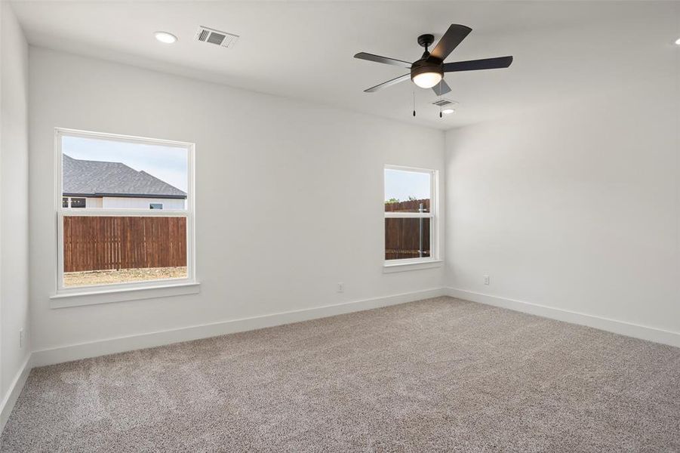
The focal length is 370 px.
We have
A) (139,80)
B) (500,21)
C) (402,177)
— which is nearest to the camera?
(500,21)

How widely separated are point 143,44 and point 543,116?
4360 millimetres

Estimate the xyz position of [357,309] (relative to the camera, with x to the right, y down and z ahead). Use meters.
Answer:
(0.23, 1.08, 4.75)

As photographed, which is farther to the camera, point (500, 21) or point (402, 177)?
point (402, 177)

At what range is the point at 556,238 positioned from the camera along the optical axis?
4434mm

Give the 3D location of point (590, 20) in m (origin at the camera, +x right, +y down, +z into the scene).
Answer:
(1.73, -1.42, 2.53)

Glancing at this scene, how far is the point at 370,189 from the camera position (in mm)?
4922

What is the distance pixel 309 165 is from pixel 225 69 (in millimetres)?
1406

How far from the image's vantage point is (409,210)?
5.54 meters

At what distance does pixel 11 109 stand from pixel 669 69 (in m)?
5.30

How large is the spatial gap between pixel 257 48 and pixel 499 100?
281 centimetres

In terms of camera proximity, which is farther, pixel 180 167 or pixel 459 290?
pixel 459 290

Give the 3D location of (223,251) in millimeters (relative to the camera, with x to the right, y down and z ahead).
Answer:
(-1216, 263, 3809)

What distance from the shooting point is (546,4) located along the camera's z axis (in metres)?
2.34

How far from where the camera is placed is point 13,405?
91.0 inches

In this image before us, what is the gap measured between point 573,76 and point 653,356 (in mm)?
2653

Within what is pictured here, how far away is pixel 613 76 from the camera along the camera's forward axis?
352 centimetres

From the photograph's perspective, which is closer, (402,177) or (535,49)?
(535,49)

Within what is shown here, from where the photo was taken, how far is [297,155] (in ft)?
14.1

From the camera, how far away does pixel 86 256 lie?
3.26 meters

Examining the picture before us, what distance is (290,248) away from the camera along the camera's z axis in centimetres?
424

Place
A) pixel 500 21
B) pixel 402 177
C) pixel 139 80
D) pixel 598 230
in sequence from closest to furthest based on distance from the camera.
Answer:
pixel 500 21, pixel 139 80, pixel 598 230, pixel 402 177

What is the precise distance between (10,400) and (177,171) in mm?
2205
